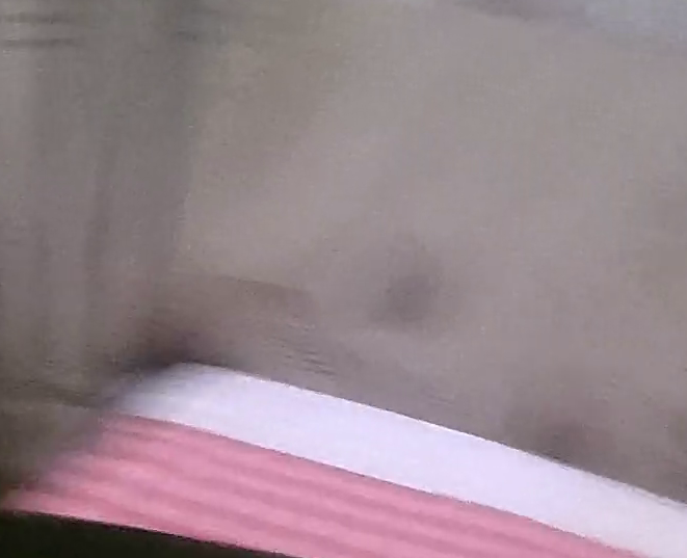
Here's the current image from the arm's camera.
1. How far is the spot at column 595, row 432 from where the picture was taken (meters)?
0.538
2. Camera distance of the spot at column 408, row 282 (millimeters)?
550
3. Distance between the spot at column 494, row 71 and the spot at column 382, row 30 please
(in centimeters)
8.2
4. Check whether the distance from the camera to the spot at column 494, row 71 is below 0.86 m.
Yes.
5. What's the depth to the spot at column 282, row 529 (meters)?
0.414
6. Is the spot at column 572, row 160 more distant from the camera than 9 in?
Yes.
